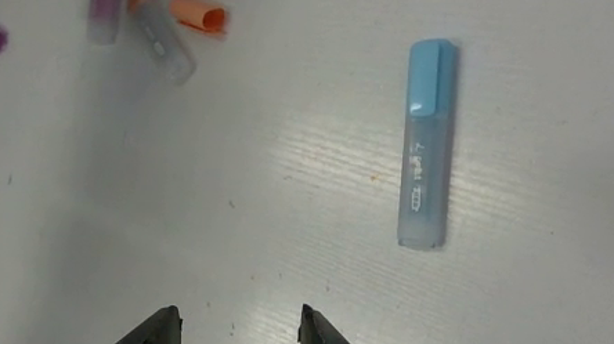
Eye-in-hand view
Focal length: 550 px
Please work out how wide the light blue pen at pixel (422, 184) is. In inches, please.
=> Best guess: 1 in.
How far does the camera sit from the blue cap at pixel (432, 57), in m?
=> Around 0.30 m.
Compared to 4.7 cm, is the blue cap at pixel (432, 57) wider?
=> nope
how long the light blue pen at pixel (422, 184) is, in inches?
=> It's about 5 in long.
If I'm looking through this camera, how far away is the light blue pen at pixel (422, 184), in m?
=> Somewhere near 0.30 m.
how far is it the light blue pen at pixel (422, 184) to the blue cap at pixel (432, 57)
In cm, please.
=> They're about 7 cm apart.
